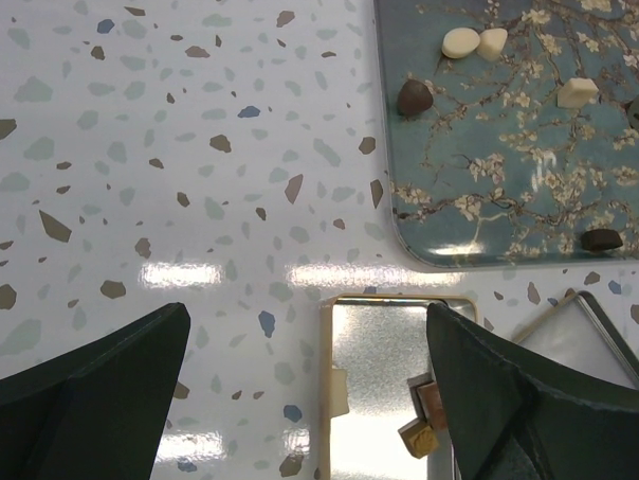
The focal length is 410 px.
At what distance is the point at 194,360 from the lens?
0.322 meters

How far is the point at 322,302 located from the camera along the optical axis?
0.344m

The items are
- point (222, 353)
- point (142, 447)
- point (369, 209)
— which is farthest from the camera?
point (369, 209)

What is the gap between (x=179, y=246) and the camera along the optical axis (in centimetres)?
33.5

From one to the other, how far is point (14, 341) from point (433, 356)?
1.032 ft

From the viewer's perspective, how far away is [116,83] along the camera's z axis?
35.1cm

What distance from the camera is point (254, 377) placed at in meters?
0.326

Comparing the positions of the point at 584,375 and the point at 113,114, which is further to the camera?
the point at 113,114

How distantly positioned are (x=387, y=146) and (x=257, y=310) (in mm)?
185

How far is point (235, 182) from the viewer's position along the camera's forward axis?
0.351 meters

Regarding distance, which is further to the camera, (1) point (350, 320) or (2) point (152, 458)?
(1) point (350, 320)

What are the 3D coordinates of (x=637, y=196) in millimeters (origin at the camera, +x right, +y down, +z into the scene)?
(319, -44, 403)

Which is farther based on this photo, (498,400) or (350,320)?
(350,320)

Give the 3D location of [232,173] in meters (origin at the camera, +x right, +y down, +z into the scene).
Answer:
(-0.074, -0.057, 0.352)

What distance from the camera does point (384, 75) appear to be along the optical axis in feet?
1.262

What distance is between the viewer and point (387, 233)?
0.363 metres

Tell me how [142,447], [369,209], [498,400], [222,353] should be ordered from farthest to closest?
[369,209] → [222,353] → [142,447] → [498,400]

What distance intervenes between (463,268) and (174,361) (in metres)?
0.293

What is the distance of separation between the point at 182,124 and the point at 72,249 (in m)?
0.134

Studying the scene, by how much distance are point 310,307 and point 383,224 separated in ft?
0.319

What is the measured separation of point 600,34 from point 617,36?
0.069 ft

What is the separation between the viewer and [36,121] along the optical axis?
0.336 meters

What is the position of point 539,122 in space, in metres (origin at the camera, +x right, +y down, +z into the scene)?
(0.217, -0.116, 0.400)
